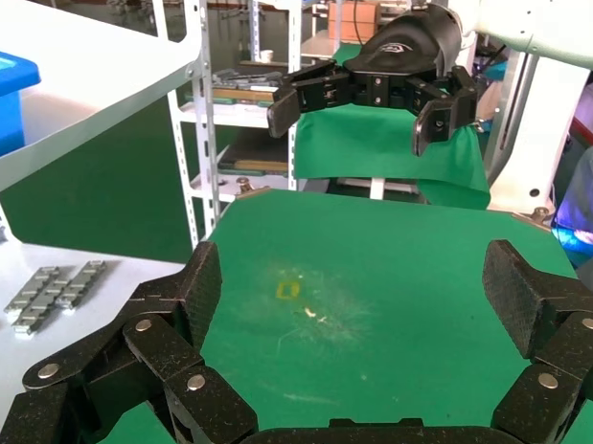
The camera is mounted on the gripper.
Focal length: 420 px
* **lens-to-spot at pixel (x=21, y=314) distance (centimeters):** 70
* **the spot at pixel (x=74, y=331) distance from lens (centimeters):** 69
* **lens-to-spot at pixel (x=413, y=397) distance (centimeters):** 46
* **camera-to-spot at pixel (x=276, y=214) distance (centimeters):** 76
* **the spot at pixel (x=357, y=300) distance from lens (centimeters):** 58
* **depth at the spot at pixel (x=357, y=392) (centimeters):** 46
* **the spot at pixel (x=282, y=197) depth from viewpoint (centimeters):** 81
